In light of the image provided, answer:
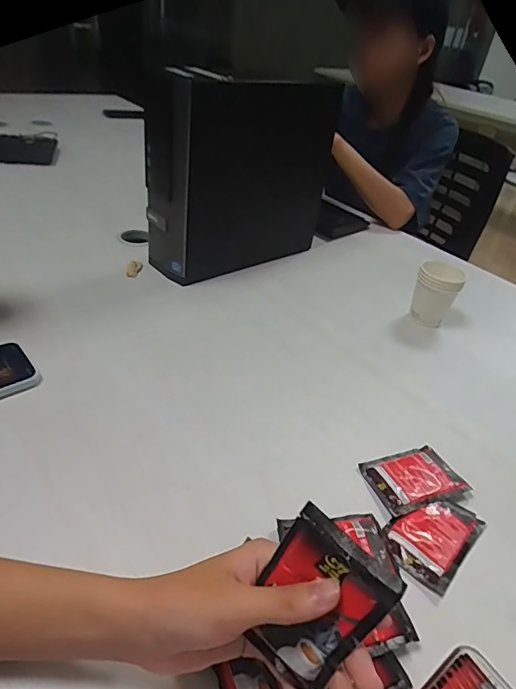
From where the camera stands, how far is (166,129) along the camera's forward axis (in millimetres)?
590

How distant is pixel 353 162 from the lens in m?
0.880

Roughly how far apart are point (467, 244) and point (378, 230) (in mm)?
457

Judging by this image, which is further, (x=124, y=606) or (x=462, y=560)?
(x=462, y=560)

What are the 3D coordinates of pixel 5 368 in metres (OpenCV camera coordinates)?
(-0.278, 0.027, 0.507)

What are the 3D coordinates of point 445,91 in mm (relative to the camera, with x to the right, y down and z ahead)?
(975, -1315, 2388)

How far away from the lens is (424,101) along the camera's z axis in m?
1.051

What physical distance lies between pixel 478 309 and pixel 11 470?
2.303 feet

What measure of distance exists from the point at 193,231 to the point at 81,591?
20.59 inches

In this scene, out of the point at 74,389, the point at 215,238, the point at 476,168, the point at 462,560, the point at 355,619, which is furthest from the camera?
the point at 476,168

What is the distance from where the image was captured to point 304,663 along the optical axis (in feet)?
0.892

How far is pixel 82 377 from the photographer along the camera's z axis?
21.55 inches

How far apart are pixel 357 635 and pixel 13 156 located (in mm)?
1064

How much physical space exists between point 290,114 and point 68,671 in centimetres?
73.5

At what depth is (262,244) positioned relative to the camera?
2.685 ft

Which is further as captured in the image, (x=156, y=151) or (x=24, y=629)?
(x=156, y=151)

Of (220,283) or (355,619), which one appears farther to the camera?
(220,283)

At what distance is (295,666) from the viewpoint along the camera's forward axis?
0.274 m

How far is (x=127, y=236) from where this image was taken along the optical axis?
83.8 centimetres

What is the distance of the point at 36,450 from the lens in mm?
497

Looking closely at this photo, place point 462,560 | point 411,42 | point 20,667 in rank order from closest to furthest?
point 20,667 → point 462,560 → point 411,42

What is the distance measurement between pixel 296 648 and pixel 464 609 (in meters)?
0.190

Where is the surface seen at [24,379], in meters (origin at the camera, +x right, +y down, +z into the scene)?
(-0.255, 0.038, 0.503)
